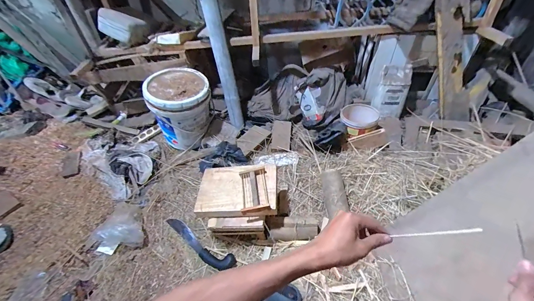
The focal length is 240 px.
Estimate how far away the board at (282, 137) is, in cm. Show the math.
Edge pixels: (281, 120), (281, 149)
Actual size ≈ 16.3 cm
Apparent size = 149 - 120 = 29 px
Depth = focal length * actual size / apparent size = 240 * 16.3 / 29 = 134.9 cm
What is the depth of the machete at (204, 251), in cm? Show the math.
Edge pixels: (166, 220), (235, 265)
Actual size ≈ 32.9 cm
Apparent size = sqrt((235 - 166)^2 + (265 - 220)^2) = 82 px
Depth = focal length * actual size / apparent size = 240 * 32.9 / 82 = 96.3 cm
